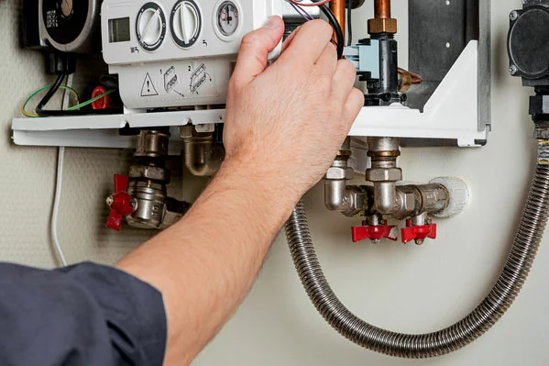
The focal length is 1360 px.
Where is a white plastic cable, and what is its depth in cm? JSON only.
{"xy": [60, 191], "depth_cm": 138.1}
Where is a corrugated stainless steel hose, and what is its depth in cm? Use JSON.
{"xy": [472, 319], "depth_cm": 119.8}
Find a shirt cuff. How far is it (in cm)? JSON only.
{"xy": [127, 341], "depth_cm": 85.6}
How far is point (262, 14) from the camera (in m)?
1.104
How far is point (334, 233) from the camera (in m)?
1.360
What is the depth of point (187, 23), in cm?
113.5
